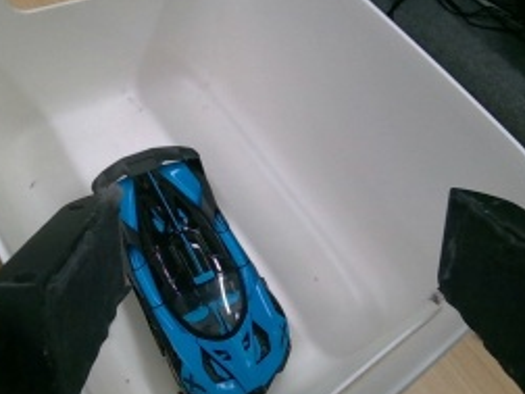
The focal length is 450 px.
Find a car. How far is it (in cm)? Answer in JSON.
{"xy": [209, 303], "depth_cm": 22.6}
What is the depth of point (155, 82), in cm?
34.7
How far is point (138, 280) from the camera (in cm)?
23.3
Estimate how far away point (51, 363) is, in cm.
6.4
